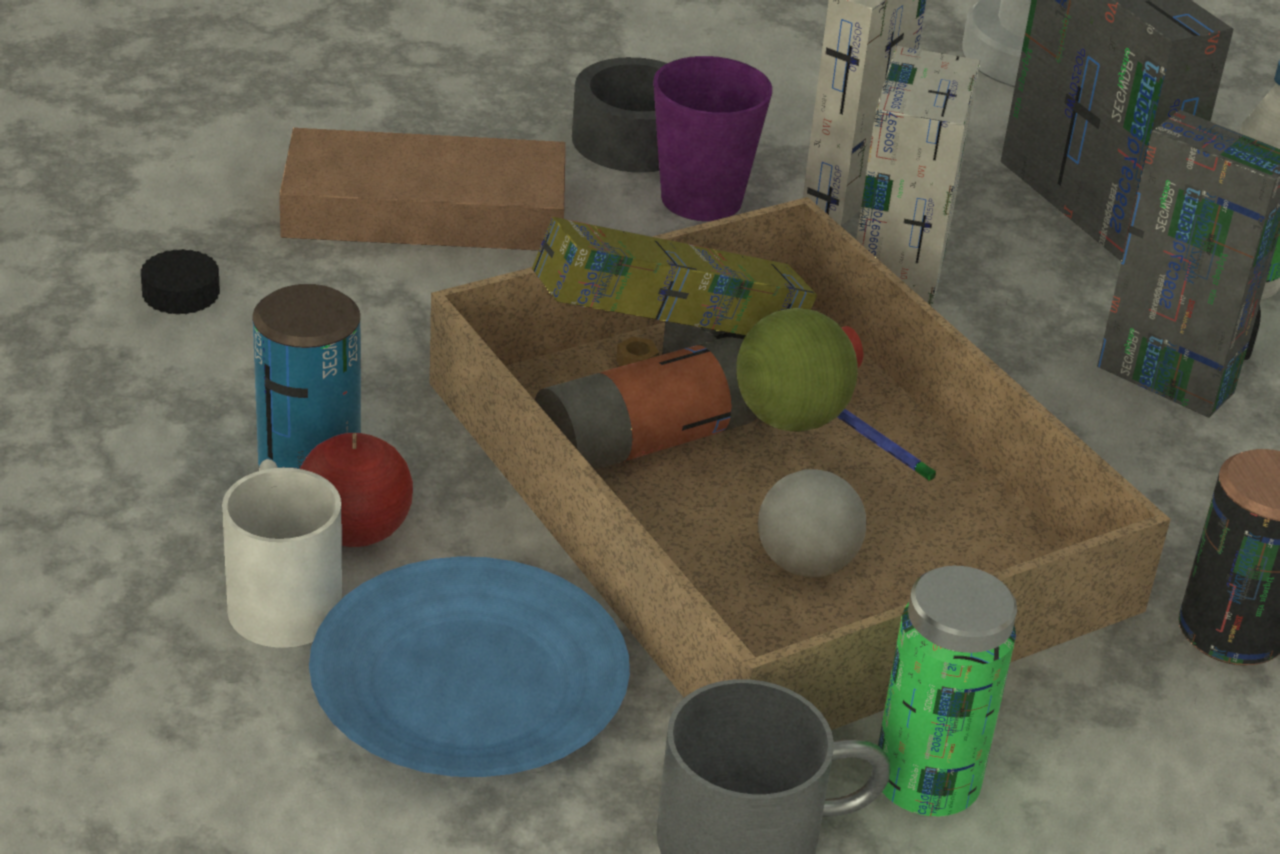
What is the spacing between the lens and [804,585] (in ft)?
4.684

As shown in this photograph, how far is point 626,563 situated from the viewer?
53.81 inches

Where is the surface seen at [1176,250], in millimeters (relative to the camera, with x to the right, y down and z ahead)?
(363, -119, 1557)

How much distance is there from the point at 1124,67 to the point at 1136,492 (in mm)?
424

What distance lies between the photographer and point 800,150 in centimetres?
185.7

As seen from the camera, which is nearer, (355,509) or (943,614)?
(943,614)

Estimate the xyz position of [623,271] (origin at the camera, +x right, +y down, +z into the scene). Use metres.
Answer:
(-0.010, -0.099, 1.466)

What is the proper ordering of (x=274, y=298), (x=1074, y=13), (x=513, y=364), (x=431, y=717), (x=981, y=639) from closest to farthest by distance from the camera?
(x=981, y=639), (x=431, y=717), (x=274, y=298), (x=513, y=364), (x=1074, y=13)

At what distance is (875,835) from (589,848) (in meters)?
0.159

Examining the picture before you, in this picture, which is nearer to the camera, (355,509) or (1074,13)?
(355,509)

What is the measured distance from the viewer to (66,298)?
1.622m

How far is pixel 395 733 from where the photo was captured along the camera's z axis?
129.3 centimetres

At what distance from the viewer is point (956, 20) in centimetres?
205.9

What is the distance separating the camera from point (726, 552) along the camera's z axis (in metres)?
1.447

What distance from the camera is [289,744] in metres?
1.293

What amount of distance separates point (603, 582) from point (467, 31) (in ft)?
2.400

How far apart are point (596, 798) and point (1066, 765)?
27.3 cm
